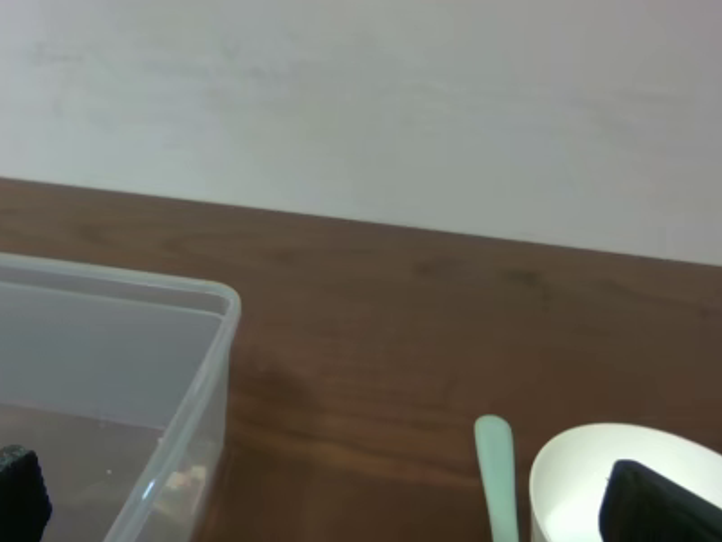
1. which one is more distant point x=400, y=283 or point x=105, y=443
Point x=400, y=283.
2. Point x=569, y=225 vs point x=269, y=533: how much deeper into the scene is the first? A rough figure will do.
12 inches.
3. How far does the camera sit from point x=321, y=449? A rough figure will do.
13 inches.
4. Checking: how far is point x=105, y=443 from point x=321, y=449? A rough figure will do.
5 inches.
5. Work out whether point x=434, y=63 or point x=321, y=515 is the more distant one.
Point x=434, y=63.
